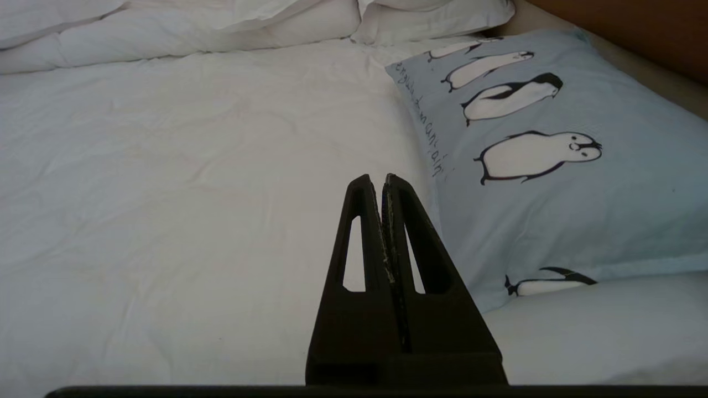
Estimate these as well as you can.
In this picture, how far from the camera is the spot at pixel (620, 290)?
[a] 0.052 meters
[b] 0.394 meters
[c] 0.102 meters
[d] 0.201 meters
b
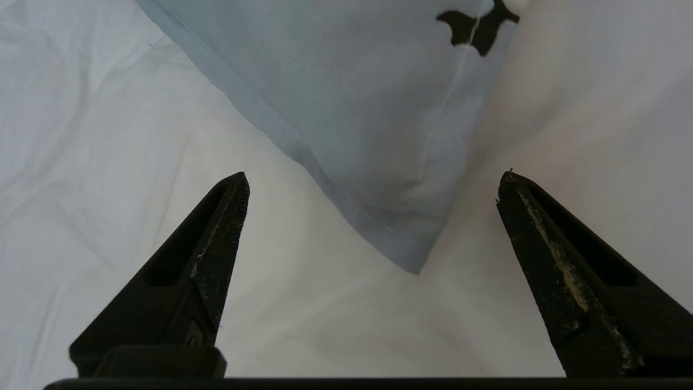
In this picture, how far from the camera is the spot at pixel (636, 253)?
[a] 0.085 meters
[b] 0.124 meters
b
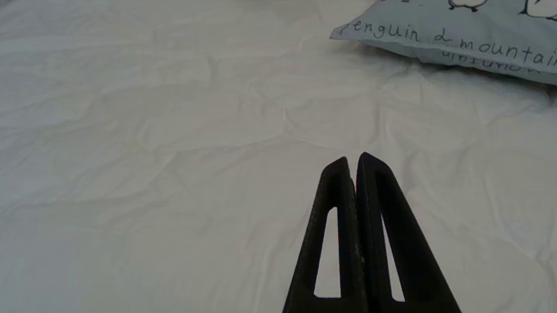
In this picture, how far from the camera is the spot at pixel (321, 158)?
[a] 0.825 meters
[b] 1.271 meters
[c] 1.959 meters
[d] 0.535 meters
d
